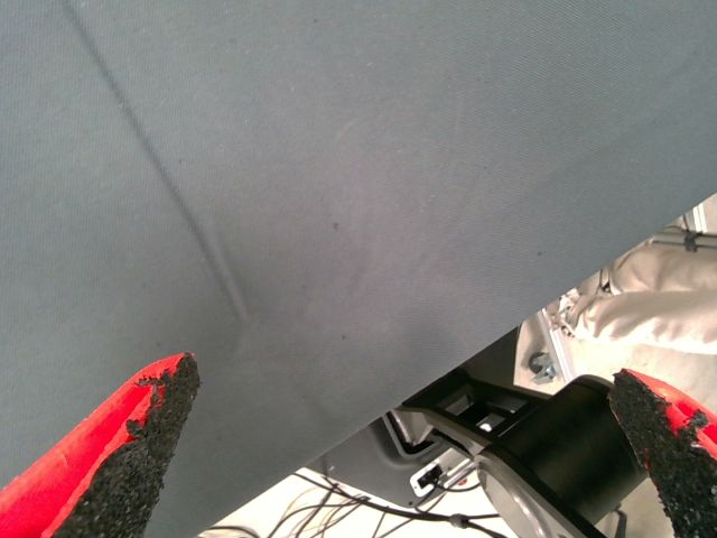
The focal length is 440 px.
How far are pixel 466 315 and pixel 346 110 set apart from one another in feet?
0.35

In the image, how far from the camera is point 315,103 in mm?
164

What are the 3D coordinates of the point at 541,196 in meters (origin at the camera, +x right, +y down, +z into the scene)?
(0.086, -0.038, 0.212)

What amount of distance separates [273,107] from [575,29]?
0.497 ft

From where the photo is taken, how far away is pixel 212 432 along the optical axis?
0.545 ft

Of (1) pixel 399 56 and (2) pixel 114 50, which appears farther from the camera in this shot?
(1) pixel 399 56

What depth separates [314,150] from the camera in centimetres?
16.6

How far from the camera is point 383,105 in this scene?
0.17 meters

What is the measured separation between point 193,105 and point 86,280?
0.226 feet

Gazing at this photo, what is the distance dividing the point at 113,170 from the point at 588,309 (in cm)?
152.4

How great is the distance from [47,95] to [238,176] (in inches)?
2.38

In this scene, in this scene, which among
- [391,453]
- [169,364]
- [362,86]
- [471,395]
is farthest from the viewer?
[391,453]

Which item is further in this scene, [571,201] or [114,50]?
[571,201]

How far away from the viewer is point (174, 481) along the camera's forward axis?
163 mm

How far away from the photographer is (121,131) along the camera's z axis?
141 mm

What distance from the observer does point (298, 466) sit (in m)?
0.18

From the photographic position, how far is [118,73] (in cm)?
13.8

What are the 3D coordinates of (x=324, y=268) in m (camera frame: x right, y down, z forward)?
(-0.017, -0.002, 0.175)

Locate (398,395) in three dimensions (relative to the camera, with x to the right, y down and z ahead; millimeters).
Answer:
(14, 55, 196)

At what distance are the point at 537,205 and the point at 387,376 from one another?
0.359 feet

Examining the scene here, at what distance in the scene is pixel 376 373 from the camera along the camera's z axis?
19.1 centimetres

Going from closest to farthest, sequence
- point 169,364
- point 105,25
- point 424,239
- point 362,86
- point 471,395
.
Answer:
1. point 169,364
2. point 105,25
3. point 362,86
4. point 424,239
5. point 471,395

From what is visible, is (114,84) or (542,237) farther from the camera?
(542,237)
